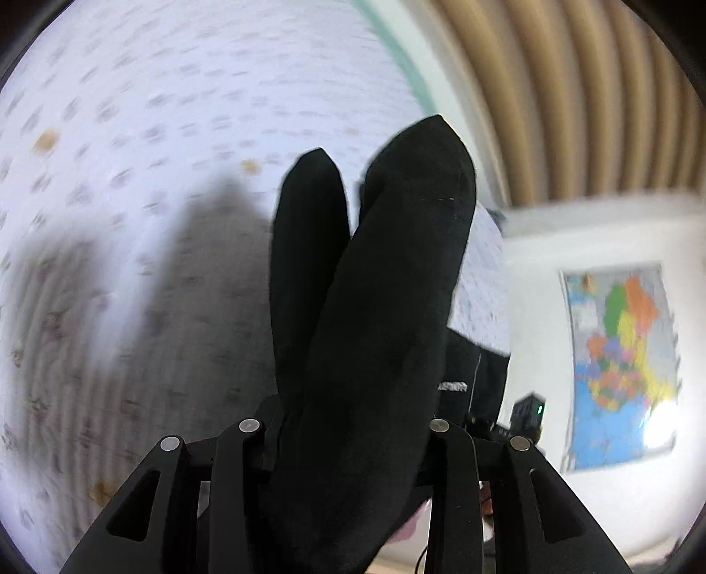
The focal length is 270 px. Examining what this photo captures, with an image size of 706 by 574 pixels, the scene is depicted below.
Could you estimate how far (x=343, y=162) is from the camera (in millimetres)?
375

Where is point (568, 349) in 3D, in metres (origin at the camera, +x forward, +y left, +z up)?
(0.942, -1.015, -0.228)

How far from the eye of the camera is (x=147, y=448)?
12.6 centimetres

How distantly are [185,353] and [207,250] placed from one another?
81 millimetres

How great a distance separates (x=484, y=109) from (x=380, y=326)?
1.055m

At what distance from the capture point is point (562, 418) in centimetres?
85.9

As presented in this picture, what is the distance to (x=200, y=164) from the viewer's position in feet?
0.614

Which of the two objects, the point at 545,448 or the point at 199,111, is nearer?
the point at 199,111

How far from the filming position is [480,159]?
3.079 ft

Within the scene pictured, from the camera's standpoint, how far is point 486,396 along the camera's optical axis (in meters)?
0.393

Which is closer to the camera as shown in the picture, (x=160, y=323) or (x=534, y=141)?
(x=160, y=323)

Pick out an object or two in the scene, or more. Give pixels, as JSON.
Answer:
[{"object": "map", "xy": [618, 361]}, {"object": "bed", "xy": [132, 154]}, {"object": "black garment", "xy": [375, 309]}]

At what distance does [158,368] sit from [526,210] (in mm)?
1459

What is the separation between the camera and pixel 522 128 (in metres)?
0.721

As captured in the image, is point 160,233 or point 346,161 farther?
point 346,161

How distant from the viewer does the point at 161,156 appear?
15.5 cm

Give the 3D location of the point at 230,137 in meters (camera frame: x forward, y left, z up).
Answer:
(0.213, 0.115, 0.157)
